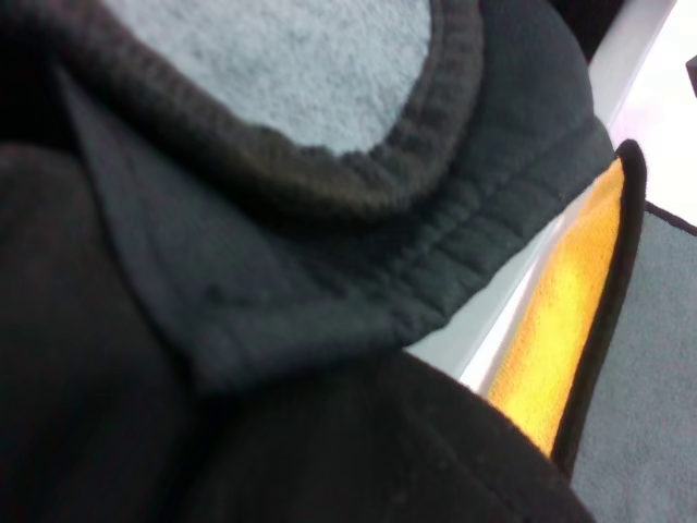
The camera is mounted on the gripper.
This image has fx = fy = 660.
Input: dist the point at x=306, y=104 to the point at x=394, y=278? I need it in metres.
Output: roughly 0.030 m
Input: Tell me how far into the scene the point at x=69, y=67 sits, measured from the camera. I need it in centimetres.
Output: roughly 7.3 cm
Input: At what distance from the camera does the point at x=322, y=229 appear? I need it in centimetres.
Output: roughly 8.5 cm
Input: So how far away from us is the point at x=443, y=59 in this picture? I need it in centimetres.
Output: roughly 11.5 cm
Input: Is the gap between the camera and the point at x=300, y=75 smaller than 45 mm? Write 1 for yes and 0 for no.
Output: 0
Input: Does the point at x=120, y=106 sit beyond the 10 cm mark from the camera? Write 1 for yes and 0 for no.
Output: 0
